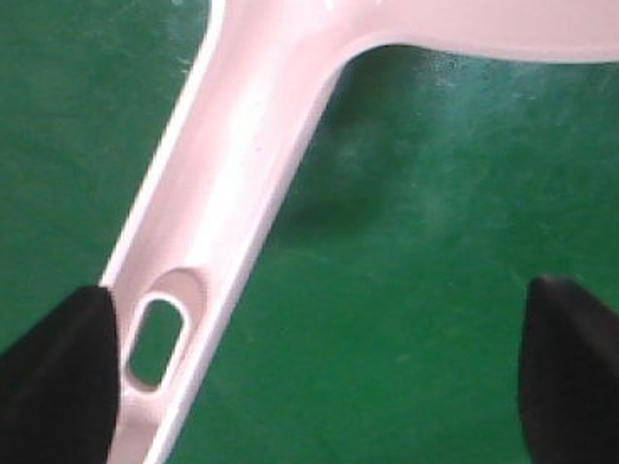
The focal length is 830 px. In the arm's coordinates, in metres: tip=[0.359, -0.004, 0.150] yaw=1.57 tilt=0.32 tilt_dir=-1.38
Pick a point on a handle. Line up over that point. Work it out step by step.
Handle: pixel (298, 14)
Spot straight below the gripper: (460, 51)
Gap right in the image ≈ -0.024 m
Gap up in the image ≈ 0.029 m
Image right, in the arm's axes = (cos(yaw), sin(yaw)) = (cos(1.57), sin(1.57)) = (0.001, 1.000)
Image up, in the arm's axes = (-sin(yaw), cos(yaw)) = (-1.000, 0.001)
Move = gap right × image right + gap up × image up = -0.024 × (0.001, 1.000) + 0.029 × (-1.000, 0.001) = (-0.029, -0.024) m
Target = tip + move = (0.359, -0.004) + (-0.029, -0.024) = (0.330, -0.028) m
Distance to move = √((-0.029)² + (-0.024)²) = 0.038 m
Lined up to begin with (within 0.02 m)? 0.038 ≥ 0.02, so no
